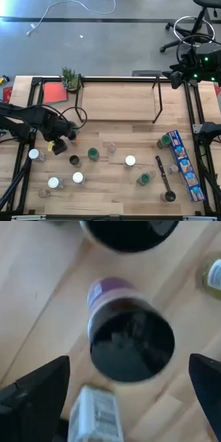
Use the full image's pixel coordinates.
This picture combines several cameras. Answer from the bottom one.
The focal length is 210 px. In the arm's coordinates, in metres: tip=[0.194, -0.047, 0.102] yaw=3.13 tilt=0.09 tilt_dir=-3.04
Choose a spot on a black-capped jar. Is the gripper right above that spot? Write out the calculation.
Black-capped jar: at (130, 339)
Going straight down, the gripper lands at: (127, 362)
Gap right in the picture ≈ 0.001 m
Gap up in the picture ≈ 0.014 m
Picture right, in the arm's axes = (cos(yaw), sin(yaw)) = (cos(3.13), sin(3.13)) = (-1.000, 0.012)
Picture up, in the arm's axes = (-sin(yaw), cos(yaw)) = (-0.012, -1.000)
Move = gap right * picture right + gap up * picture up = 0.001 * (-1.000, 0.012) + 0.014 * (-0.012, -1.000) = (-0.001, -0.014) m
Goal = tip + move = (0.194, -0.047) + (-0.001, -0.014) = (0.193, -0.061) m
Length of the move = sqrt((-0.001)^2 + (-0.014)^2) = 0.014 m
Lined up (within 0.02 m)? 0.014 < 0.02, so yes
